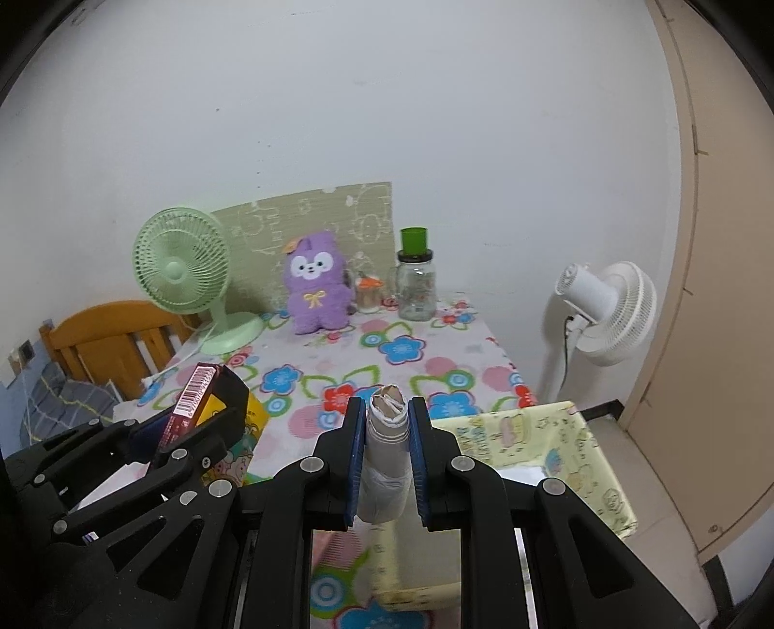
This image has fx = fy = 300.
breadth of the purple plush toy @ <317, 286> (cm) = 13.3
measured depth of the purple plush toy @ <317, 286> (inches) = 23.5
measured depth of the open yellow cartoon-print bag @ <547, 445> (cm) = 27.0
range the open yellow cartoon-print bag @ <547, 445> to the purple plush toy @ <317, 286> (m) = 0.501
